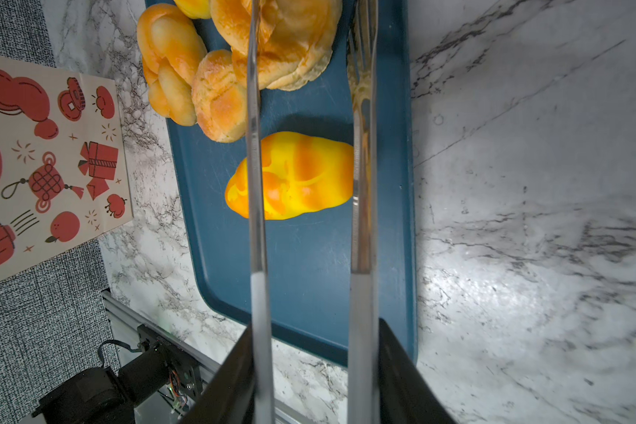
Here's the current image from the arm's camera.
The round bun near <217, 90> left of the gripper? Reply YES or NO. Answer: YES
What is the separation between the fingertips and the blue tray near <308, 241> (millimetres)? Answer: 120mm
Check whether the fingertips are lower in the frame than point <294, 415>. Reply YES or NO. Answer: NO
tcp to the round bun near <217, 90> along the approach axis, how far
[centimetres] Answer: 14.0cm
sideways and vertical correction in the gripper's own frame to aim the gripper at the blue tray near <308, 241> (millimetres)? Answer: 8mm to the left, 40mm down
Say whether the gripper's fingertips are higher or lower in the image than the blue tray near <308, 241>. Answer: lower
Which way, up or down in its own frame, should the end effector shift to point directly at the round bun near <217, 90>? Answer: up
